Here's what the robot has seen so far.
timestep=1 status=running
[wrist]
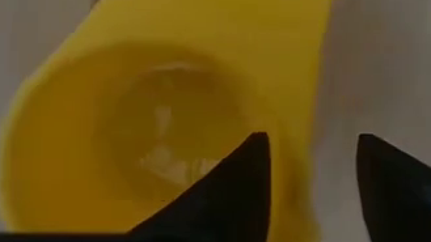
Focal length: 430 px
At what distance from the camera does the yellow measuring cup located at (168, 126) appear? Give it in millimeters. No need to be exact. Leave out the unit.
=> 113
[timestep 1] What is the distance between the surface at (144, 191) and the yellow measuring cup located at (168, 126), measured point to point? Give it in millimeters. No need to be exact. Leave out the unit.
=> 18
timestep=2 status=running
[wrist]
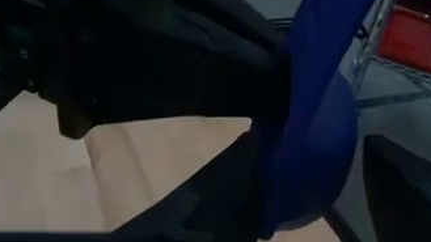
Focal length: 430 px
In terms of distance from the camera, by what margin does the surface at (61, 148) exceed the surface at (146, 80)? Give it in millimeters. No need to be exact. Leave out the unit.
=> 336
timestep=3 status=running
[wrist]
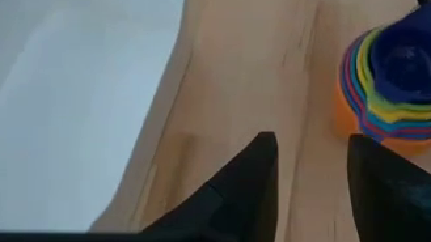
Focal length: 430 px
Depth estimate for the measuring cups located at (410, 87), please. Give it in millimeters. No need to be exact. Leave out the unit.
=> 244
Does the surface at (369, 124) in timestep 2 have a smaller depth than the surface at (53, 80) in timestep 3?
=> nope
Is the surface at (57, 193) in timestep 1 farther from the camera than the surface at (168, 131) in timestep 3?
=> nope
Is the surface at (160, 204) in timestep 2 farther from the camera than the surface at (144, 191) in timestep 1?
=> nope
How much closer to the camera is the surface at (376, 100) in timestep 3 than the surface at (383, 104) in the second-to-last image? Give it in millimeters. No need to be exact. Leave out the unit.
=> 2031
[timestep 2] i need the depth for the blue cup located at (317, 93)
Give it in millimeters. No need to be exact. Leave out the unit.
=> 102
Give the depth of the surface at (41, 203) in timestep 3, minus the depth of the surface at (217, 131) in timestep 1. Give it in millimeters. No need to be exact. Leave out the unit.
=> 185
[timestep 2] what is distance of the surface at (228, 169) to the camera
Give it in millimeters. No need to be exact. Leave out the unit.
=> 84
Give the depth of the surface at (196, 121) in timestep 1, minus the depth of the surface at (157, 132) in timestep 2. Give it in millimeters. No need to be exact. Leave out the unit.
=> -398
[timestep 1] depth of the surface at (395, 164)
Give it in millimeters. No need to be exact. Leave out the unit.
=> 83
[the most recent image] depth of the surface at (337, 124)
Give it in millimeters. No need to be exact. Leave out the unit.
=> 302
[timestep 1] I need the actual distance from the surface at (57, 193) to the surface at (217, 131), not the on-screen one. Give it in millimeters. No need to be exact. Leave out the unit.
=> 41
